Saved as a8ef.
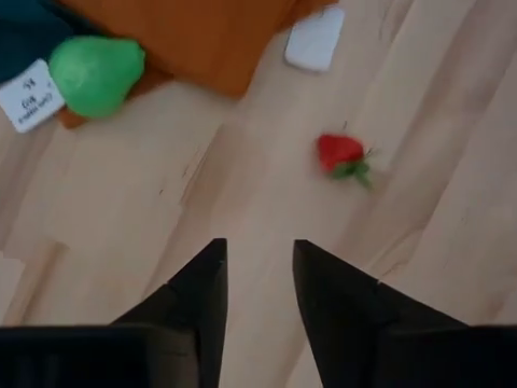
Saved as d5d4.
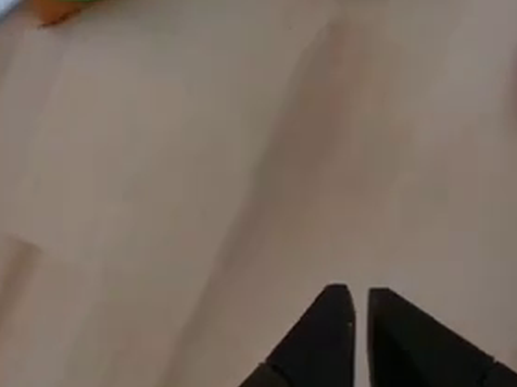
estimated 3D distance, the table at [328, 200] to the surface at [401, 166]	32 millimeters
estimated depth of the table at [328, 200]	240 millimeters
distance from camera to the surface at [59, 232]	259 millimeters
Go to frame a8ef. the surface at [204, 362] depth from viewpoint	65 millimeters
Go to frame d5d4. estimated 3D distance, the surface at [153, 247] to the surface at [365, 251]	88 millimeters
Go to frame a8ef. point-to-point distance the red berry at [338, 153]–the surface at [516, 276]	203 millimeters
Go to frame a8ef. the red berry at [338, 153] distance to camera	259 millimeters
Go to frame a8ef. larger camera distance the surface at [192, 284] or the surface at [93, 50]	The surface at [93, 50]
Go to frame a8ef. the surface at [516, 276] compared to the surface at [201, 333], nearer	The surface at [201, 333]
